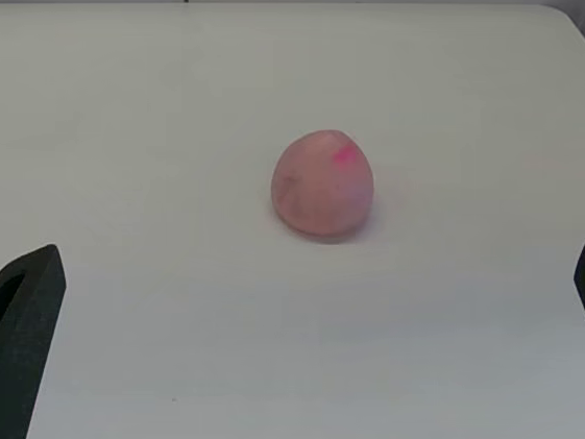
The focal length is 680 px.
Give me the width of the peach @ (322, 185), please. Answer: 60 millimeters
